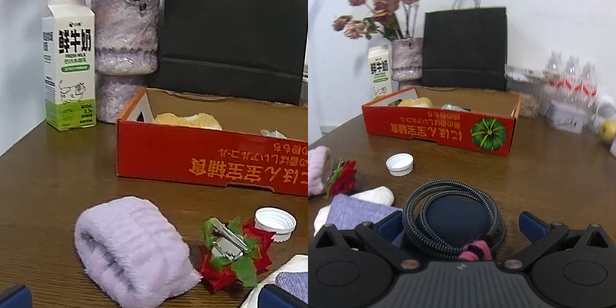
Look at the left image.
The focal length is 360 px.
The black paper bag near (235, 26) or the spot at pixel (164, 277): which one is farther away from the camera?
black paper bag near (235, 26)
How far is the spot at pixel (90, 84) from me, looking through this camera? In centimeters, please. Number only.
60
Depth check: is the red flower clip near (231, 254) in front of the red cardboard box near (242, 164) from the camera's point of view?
Yes
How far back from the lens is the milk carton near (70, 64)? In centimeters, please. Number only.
57
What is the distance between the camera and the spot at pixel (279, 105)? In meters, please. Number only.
0.59
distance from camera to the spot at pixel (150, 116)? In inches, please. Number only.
24
